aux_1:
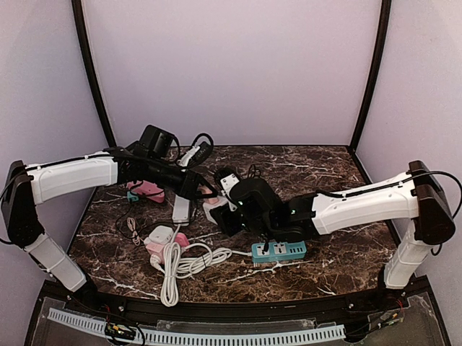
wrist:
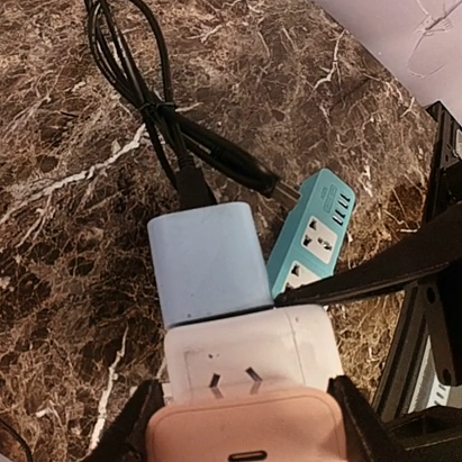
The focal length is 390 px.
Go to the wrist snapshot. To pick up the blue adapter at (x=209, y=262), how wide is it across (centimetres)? 4.0 centimetres.
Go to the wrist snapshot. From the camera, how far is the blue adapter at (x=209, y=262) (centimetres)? 13.6 centimetres.
